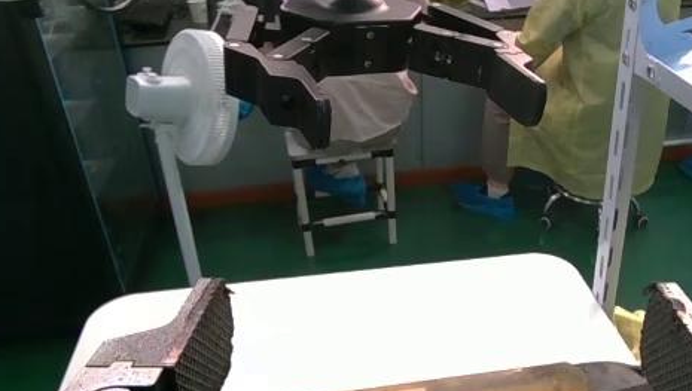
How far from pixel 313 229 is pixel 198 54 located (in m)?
1.034

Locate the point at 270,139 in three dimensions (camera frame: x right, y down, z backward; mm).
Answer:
(-310, -230, -2805)

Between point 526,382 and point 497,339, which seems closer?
point 526,382

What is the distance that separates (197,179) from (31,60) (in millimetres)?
1235

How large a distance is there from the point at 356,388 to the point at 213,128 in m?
1.240

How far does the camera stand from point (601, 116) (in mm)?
1821

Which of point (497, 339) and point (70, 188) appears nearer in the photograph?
point (497, 339)

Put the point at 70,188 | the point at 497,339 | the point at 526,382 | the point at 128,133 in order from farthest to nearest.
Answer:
the point at 128,133, the point at 70,188, the point at 497,339, the point at 526,382

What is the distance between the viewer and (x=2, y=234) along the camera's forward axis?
6.050 feet

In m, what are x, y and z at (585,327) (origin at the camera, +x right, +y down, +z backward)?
(0.266, 0.146, -0.688)

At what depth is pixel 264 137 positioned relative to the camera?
2.804m

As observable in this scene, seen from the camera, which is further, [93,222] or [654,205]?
[654,205]

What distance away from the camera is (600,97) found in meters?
1.798

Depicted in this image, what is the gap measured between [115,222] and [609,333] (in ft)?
5.783

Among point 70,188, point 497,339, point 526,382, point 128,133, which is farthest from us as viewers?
point 128,133

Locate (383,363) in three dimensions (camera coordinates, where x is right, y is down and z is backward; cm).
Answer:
(3.9, 17.4, -65.6)

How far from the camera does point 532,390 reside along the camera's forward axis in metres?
0.569

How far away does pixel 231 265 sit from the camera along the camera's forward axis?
2402 millimetres

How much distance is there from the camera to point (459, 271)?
2.664 feet

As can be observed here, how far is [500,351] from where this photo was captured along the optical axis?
65.8 cm

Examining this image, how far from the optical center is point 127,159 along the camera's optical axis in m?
2.372

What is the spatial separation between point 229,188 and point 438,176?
925 millimetres

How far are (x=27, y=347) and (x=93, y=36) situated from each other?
0.991 metres
